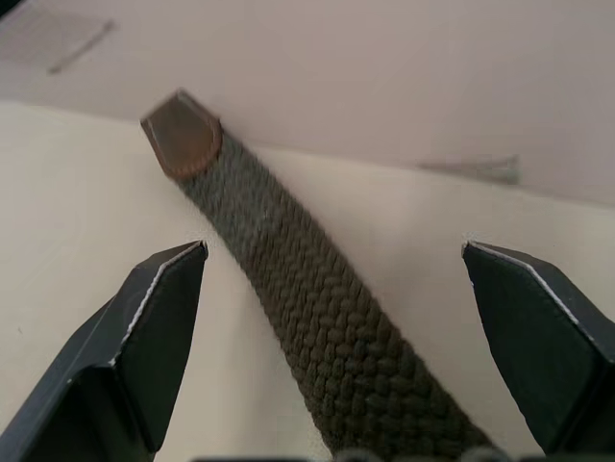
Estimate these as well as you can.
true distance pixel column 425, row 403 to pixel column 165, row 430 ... 2.0 inches.
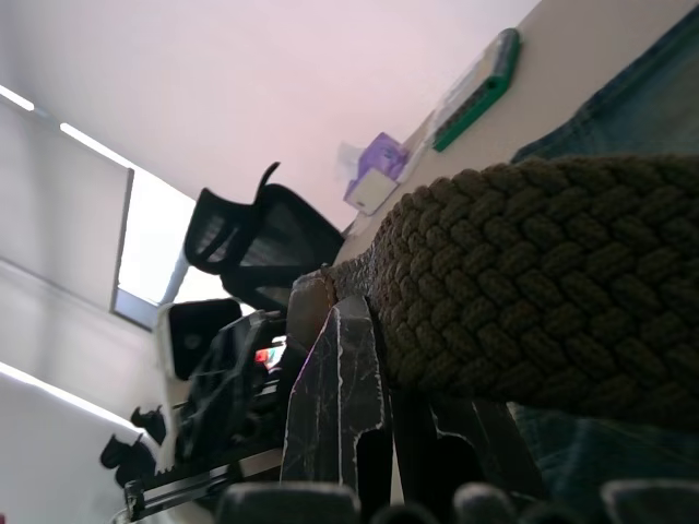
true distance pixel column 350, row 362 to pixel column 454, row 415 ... 0.7 inches.
